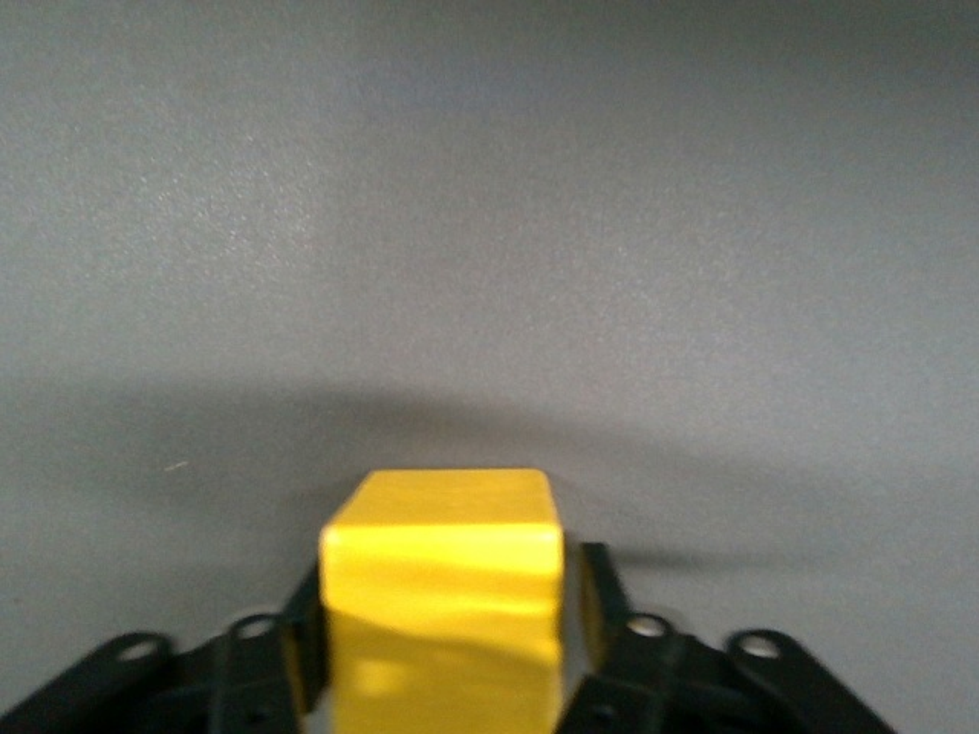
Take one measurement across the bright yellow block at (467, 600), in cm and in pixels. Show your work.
Real span ~ 5.0 cm
Edges: (320, 600), (562, 600)
Span in pixels = 562 - 320 = 242 px
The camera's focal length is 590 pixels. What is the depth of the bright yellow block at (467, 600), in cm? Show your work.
Depth = focal length * real span / span in pixels = 590 * 5.0 / 242 = 12.2 cm
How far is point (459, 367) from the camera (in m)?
0.17
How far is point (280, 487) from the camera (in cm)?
17.0
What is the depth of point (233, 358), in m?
0.17
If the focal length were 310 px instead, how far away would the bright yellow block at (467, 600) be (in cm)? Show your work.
Depth = focal length * real span / span in pixels = 310 * 5.0 / 242 = 6.4 cm
